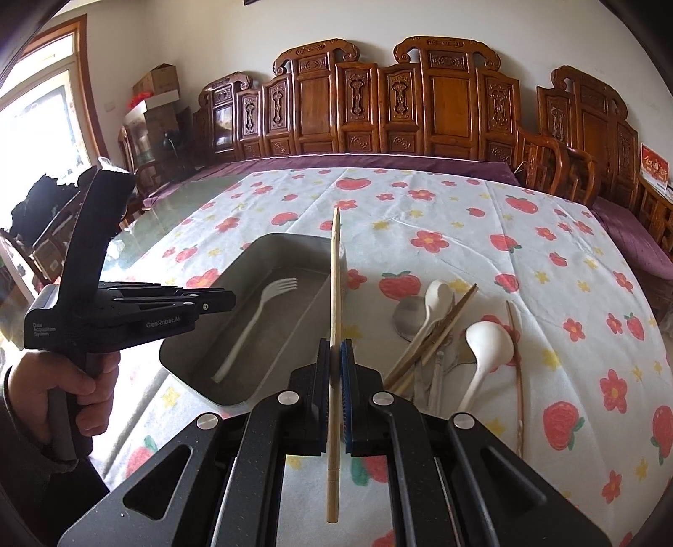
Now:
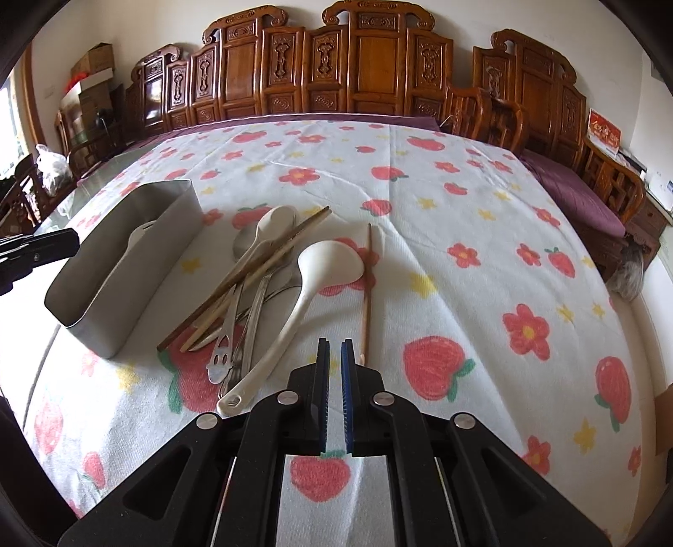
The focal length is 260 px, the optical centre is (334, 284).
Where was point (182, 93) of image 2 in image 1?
[255, 122]
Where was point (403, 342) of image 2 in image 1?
[543, 408]
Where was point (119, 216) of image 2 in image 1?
[244, 264]
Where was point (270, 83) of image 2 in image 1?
[347, 120]
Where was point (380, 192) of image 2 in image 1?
[505, 265]
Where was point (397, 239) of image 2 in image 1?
[529, 317]
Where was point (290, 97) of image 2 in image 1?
[368, 136]
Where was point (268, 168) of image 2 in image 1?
[394, 227]
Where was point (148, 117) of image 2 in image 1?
[218, 143]
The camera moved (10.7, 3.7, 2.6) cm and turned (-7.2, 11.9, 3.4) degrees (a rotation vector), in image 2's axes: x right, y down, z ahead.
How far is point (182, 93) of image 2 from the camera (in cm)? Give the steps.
Match in image 1: (255, 122)
Lens distortion: too large to triangulate
Depth by eye ≈ 103.6 cm
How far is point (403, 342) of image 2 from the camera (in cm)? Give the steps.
Match in image 1: (543, 408)
Lens distortion: too large to triangulate
Depth by eye ≈ 17.8 cm
